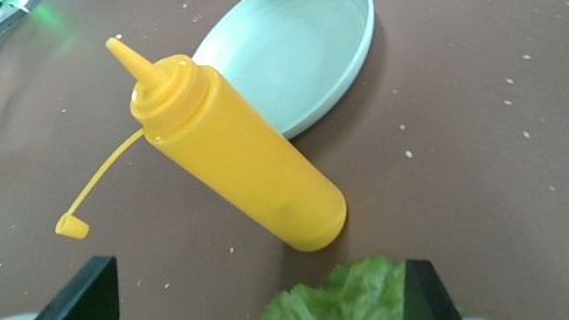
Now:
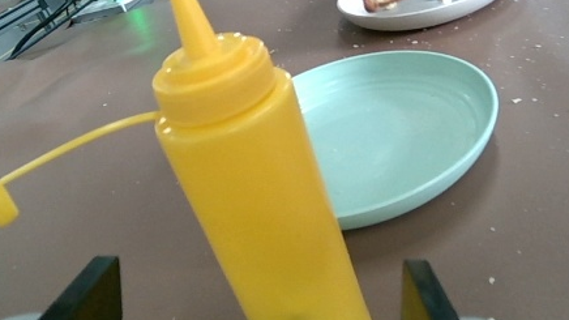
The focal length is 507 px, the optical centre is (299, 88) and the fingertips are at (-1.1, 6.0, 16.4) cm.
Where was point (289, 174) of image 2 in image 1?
[243, 129]
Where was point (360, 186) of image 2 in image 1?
[296, 97]
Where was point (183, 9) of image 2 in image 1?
[125, 57]
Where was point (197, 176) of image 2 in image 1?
[188, 156]
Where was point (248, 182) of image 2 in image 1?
[220, 145]
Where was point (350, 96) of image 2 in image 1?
[263, 25]
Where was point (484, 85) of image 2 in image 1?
out of view
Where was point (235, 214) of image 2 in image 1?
[221, 167]
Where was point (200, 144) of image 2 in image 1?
[181, 138]
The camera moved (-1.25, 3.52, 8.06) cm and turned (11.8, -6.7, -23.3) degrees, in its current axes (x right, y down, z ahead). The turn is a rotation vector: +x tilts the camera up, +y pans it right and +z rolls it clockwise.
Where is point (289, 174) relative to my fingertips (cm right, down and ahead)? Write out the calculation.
Match in image 1: (243, 129)
Lens distortion: small
Corrected for the turn = (243, 129) rotated by (-11.8, 6.7, 23.3) degrees = (267, 219)
Disparity in y = 219 - 174 = 45 px
Pixels from centre = 219 - 88 = 131 px
Depth = (focal length * move down - pixels from centre * move ahead) / disparity = (507 * 3.52 - 131 * 8.06) / 45 = (1784.64 - 1055.86) / 45 = 728.78 / 45 = 16.2 cm
Right of the camera = (x - centre x) * depth / focal length = (289 - 299) * 16.2 / 507 = -0.3 cm
Down from the camera = (y - centre y) * depth / focal length = (174 - 88) * 16.2 / 507 = 2.7 cm
Offset = (right, down, depth) - fingertips = (-0.3, 2.7, 16.2) - (-1.1, 6.0, 16.4) = (0.8, -3.3, -0.2) cm
Between the fingers? no
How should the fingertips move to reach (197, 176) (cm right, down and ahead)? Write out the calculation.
Match in image 1: (188, 156)
Lens distortion: small
Corrected for the turn = (188, 156) rotated by (-11.8, 6.7, 23.3) degrees = (205, 222)
Disparity in y = 222 - 176 = 46 px
Pixels from centre = 222 - 88 = 134 px
Depth = (focal length * move down - pixels from centre * move ahead) / disparity = (507 * 3.52 - 134 * 8.06) / 46 = (1784.64 - 1080.04) / 46 = 704.6 / 46 = 15.3 cm
Right of the camera = (x - centre x) * depth / focal length = (197 - 299) * 15.3 / 507 = -3.1 cm
Down from the camera = (y - centre y) * depth / focal length = (176 - 88) * 15.3 / 507 = 2.7 cm
Offset = (right, down, depth) - fingertips = (-3.1, 2.7, 15.3) - (-1.1, 6.0, 16.4) = (-2.0, -3.3, -1.1) cm
Between the fingers? no
